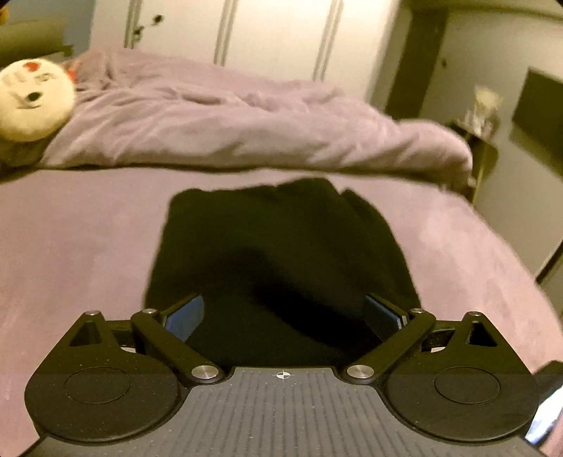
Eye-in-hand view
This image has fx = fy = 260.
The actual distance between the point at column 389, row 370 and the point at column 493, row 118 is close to 2.49 m.
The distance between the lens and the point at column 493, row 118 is 1.57 m.
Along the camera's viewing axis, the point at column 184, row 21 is 1.45 m out.
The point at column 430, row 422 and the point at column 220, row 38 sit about 2.26 m from each other.
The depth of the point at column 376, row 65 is 1.82 m.
